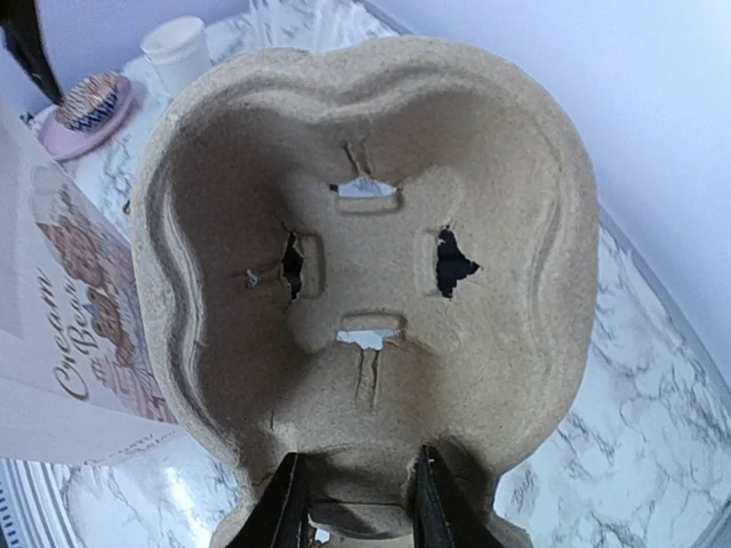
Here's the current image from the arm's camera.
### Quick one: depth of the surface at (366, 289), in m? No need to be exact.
0.11

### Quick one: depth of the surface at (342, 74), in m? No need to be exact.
0.07

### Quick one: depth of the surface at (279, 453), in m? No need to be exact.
0.09

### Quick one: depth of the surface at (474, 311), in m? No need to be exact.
0.10

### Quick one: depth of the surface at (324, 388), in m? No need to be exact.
0.10

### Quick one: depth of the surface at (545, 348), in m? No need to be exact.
0.07

